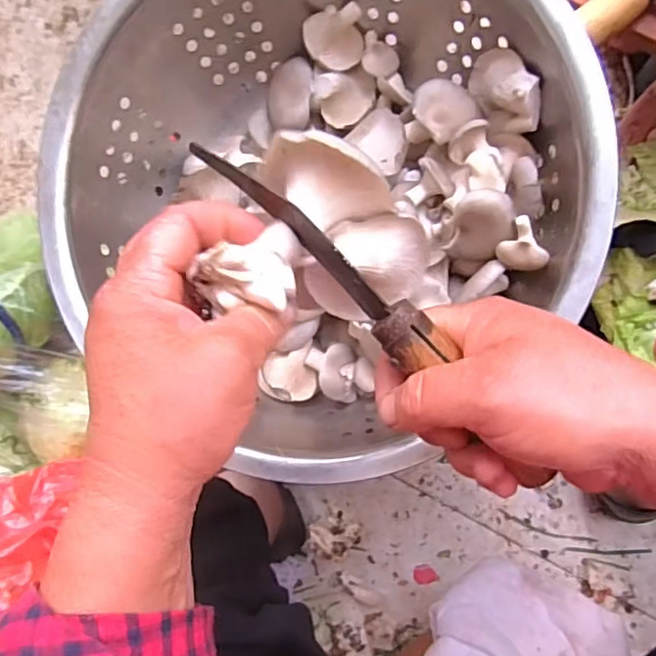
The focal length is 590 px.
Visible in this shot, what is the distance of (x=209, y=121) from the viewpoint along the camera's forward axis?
1.602ft

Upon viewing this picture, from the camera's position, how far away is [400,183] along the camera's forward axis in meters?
0.422

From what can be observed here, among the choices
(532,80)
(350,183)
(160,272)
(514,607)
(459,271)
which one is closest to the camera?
(160,272)

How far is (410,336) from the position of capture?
0.253 metres

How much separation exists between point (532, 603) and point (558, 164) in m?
0.356

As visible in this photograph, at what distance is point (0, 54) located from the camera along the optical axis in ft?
2.627

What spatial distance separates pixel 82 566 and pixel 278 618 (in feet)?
0.740

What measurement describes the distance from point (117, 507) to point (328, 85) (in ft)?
1.103

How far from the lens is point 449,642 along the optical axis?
1.523 feet

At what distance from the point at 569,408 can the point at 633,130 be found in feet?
1.387

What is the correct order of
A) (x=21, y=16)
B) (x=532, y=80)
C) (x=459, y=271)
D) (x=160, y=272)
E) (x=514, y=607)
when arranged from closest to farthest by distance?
1. (x=160, y=272)
2. (x=532, y=80)
3. (x=459, y=271)
4. (x=514, y=607)
5. (x=21, y=16)

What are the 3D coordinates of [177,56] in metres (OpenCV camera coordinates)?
(-0.111, -0.196, 0.448)

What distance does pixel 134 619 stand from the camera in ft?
0.692

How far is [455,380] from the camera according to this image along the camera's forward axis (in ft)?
0.760

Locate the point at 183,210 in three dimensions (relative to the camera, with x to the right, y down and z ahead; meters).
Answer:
(-0.060, -0.047, 0.248)

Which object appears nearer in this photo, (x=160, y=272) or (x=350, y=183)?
(x=160, y=272)

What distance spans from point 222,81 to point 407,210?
188 millimetres

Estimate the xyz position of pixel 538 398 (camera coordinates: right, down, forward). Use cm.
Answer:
(7.7, 2.7, 21.6)

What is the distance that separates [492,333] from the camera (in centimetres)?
24.1

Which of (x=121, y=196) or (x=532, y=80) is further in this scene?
(x=121, y=196)

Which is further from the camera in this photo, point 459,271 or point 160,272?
point 459,271

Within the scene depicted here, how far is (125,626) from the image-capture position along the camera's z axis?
0.208 metres

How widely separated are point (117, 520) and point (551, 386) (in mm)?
169
